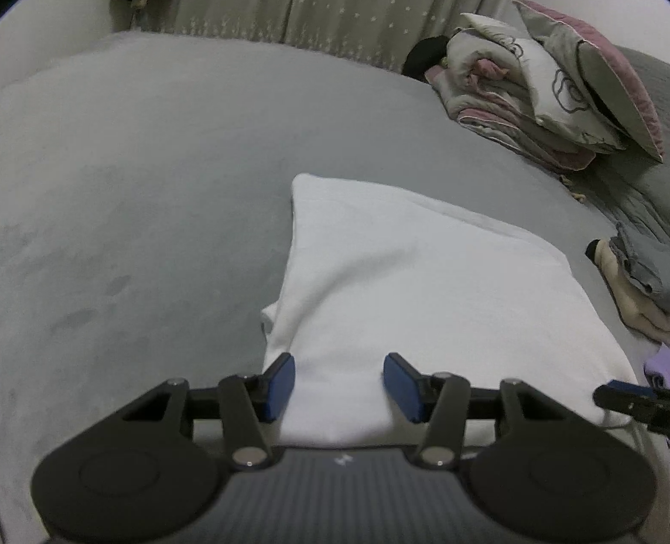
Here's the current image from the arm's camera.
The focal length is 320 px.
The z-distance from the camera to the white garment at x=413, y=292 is 216 millimetres.
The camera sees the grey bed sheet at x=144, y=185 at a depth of 243 millimetres.
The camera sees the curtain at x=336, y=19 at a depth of 1660 millimetres.
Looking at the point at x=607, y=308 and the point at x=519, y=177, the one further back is the point at x=519, y=177.
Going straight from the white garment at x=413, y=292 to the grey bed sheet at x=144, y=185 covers 245 millimetres.
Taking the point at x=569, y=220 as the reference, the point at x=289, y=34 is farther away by 1235 millimetres.
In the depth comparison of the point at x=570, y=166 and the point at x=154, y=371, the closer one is the point at x=154, y=371.
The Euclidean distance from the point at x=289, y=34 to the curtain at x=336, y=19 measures 334 millimetres.
